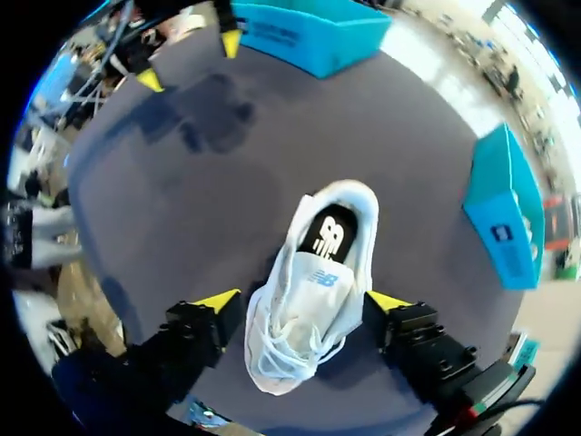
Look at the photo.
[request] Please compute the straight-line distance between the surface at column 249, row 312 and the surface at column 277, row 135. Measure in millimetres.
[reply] 267 mm.
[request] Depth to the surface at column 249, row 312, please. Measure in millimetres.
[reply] 221 mm.
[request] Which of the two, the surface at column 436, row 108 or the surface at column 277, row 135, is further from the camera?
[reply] The surface at column 436, row 108.
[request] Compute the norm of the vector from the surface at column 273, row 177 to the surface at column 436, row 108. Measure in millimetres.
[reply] 484 mm.
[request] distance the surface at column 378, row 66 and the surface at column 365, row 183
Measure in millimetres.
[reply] 376 mm.
